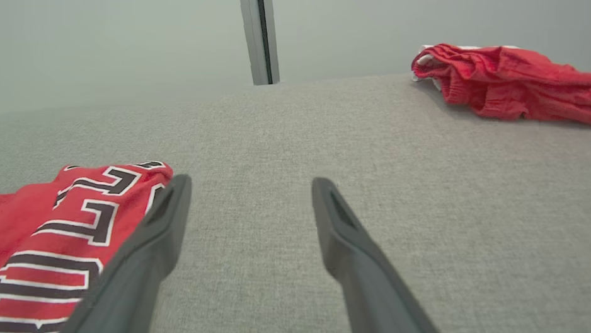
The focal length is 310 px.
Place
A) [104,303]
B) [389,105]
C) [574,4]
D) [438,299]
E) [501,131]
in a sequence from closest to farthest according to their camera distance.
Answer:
1. [104,303]
2. [438,299]
3. [501,131]
4. [389,105]
5. [574,4]

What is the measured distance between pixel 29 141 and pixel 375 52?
2.109ft

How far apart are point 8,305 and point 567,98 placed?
404mm

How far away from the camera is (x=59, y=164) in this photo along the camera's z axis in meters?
0.278

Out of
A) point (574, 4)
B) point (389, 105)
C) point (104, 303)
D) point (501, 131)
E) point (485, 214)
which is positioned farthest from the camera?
point (574, 4)

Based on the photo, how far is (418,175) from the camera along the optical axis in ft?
0.793

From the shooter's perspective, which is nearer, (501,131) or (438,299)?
(438,299)

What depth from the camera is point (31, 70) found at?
0.731 metres

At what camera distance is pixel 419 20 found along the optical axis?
2.120ft

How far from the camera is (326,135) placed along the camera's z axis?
0.291 metres

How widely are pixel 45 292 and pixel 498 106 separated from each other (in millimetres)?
355

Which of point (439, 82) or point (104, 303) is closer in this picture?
point (104, 303)

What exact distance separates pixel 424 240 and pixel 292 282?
8.4 centimetres

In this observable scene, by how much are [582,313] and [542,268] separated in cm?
2.6

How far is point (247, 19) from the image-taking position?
25.51 inches

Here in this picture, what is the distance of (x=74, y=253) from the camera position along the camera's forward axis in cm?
15.4

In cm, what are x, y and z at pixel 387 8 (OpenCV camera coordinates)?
(17.9, -31.3, 63.4)

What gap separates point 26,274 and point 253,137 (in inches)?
8.00

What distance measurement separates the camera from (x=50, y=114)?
407 mm

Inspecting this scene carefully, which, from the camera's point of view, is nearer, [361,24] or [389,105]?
[389,105]

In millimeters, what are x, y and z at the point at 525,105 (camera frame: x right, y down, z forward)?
(196, -53, 285)

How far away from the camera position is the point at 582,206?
213 millimetres

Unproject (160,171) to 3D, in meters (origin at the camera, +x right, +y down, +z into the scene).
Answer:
(-0.098, 0.003, 0.214)
